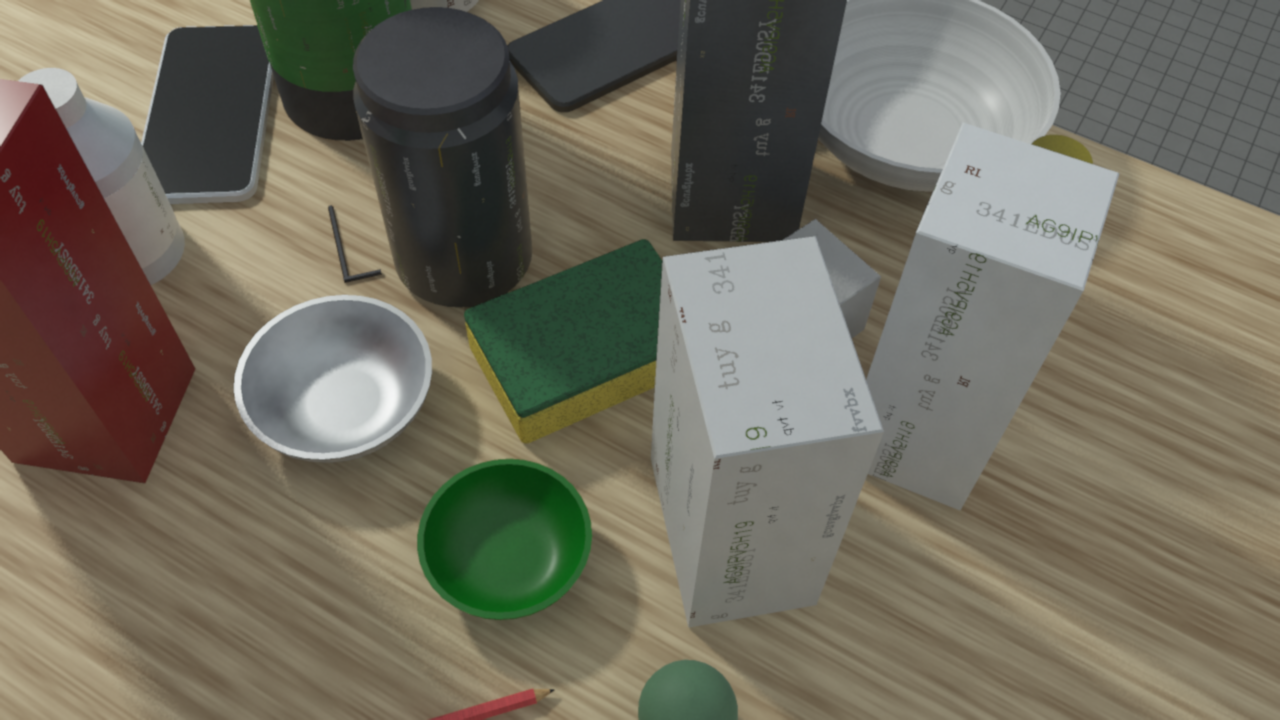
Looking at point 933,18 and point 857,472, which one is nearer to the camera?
point 857,472

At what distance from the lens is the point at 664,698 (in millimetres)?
485

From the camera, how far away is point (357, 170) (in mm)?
695

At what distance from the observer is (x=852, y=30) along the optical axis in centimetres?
72.8

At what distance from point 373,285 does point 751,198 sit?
0.213 m

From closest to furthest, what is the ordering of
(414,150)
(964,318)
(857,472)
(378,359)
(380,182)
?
(857,472)
(964,318)
(414,150)
(380,182)
(378,359)

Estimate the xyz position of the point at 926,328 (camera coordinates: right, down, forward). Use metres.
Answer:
(0.118, -0.013, 0.483)

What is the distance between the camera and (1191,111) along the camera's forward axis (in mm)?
1635

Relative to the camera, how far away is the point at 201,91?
717 mm

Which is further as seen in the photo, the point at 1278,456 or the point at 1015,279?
the point at 1278,456

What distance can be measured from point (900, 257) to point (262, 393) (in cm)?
35.5

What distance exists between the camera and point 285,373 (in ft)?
1.988

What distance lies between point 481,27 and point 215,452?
9.77 inches

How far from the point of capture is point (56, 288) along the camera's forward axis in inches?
18.81

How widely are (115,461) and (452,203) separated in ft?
0.665

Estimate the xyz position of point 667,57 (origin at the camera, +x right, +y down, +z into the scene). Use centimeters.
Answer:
(1.7, -19.2, 74.4)

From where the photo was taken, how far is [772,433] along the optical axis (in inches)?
16.27
